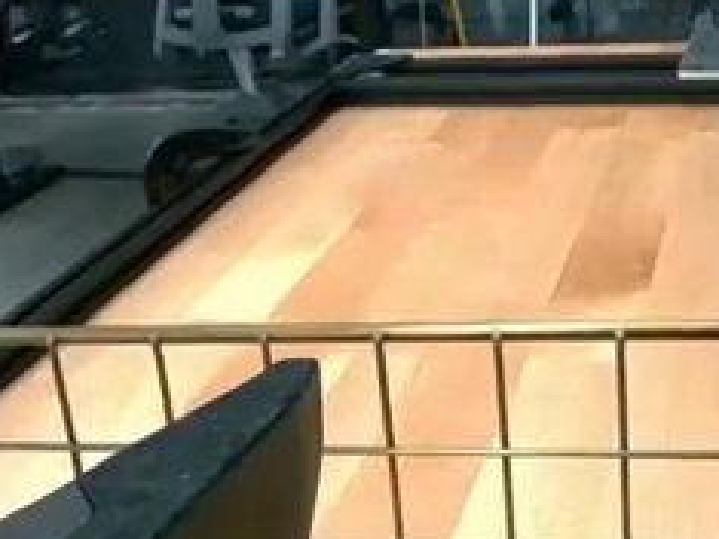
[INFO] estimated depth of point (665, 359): 17.0 in
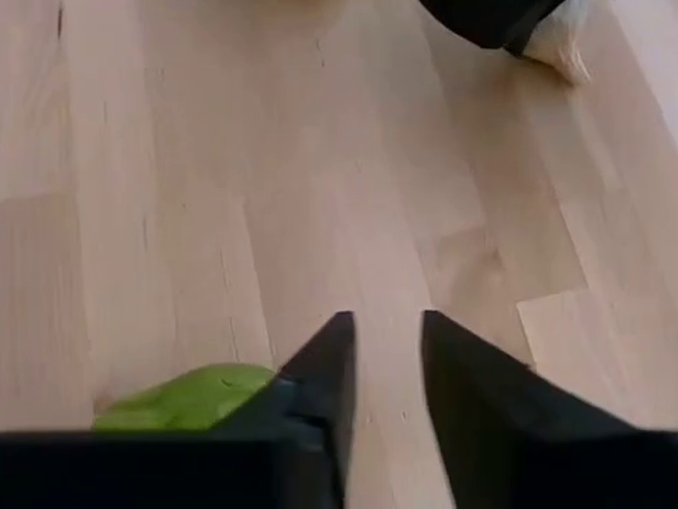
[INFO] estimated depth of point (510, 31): 8.7 in
